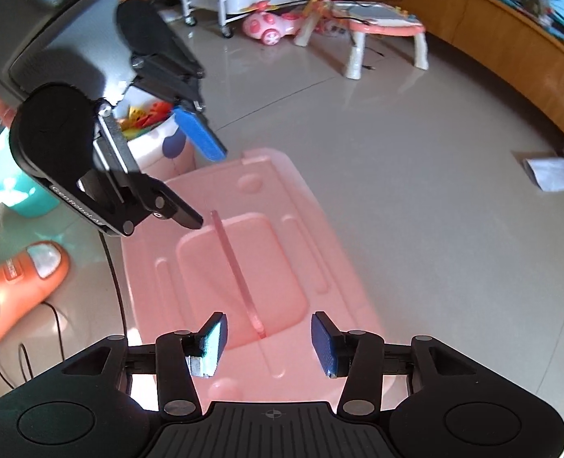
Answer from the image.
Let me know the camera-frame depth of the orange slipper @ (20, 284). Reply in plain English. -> It's about 0.332 m away.
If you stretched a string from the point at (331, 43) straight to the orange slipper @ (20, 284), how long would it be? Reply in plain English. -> Roughly 1.012 m.
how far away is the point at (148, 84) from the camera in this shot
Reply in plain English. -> 0.150 m from the camera.
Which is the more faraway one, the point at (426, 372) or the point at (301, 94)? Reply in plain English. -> The point at (301, 94), it's more distant.
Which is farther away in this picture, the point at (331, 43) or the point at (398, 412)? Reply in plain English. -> Probably the point at (331, 43).
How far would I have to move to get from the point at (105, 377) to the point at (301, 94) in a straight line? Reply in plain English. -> ~0.717 m
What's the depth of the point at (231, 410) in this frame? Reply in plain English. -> About 0.053 m.
